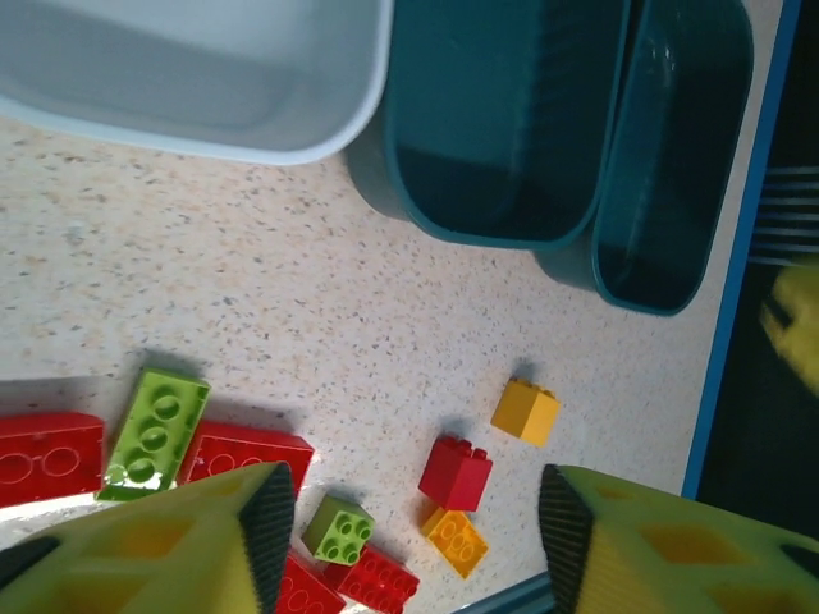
The gap between the jaw tips and the red brick at (454, 473) is about ten inches.
